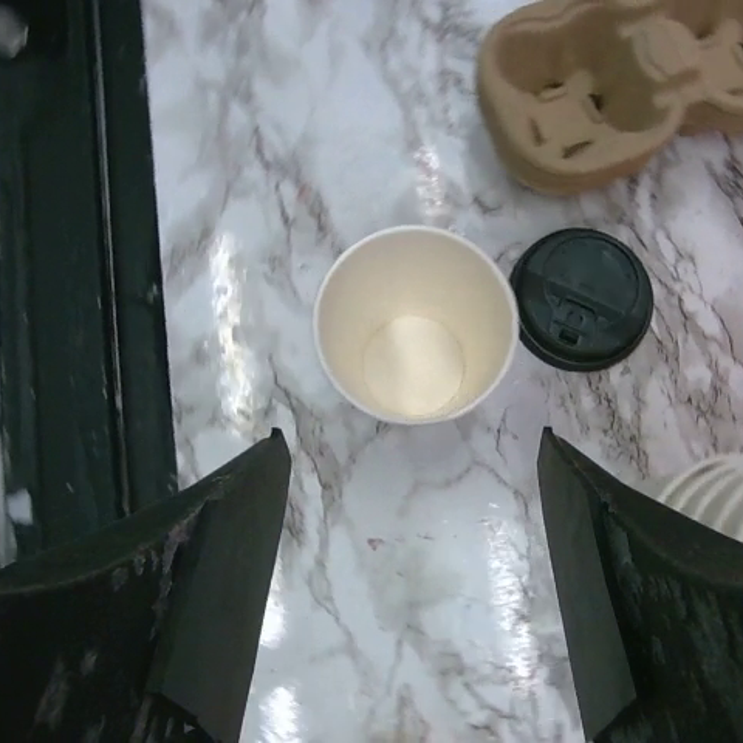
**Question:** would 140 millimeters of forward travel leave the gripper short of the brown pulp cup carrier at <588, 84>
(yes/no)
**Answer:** yes

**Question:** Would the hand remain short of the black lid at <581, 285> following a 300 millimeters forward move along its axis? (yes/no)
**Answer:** no

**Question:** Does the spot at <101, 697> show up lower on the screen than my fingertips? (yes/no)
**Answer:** Yes.

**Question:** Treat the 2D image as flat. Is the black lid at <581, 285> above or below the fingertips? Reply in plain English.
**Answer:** The black lid at <581, 285> appears above the fingertips in the 2D image.

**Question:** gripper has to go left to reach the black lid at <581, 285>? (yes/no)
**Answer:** no

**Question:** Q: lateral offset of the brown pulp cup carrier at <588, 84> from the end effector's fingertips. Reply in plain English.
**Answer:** 104 millimeters right.

